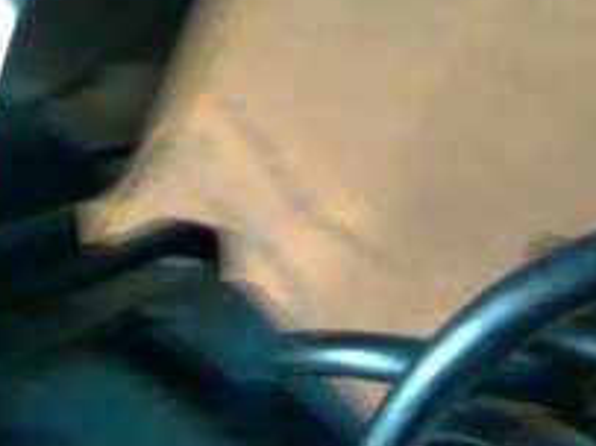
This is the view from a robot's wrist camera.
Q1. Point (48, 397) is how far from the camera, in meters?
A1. 0.127

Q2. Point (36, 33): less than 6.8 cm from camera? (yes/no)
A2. no

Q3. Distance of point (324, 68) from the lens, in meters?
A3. 0.710

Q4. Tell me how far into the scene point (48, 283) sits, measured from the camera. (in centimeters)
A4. 15.8

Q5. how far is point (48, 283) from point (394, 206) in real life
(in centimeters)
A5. 40.2

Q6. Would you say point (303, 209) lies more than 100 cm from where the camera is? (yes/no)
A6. no

